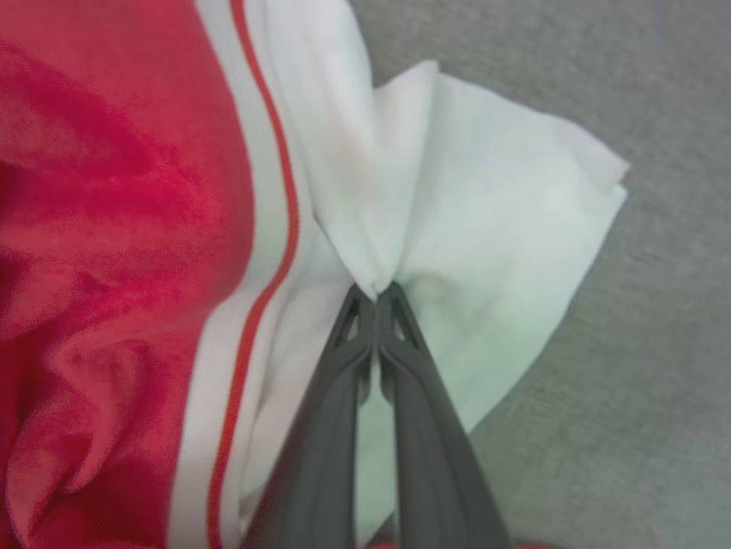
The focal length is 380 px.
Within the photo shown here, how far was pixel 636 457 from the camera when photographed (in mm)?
106

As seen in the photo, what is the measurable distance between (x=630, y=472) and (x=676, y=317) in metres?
0.050

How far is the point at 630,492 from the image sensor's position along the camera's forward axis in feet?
0.361

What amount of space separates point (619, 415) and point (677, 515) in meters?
0.056

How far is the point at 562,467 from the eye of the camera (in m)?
0.104

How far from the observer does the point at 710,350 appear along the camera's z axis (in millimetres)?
97

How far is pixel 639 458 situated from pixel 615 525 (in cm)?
2.8

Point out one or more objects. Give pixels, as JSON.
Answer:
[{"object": "garment", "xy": [77, 229]}]

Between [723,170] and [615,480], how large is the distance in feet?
0.300

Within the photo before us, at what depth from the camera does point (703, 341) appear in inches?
3.77

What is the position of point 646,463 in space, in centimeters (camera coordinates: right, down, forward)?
(8.4, 5.7, 10.7)

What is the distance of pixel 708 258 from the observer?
0.090 m

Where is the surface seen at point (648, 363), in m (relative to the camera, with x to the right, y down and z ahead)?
(0.076, 0.024, 0.097)

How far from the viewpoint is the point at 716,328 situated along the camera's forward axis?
95 millimetres

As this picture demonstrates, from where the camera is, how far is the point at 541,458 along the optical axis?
0.337 feet
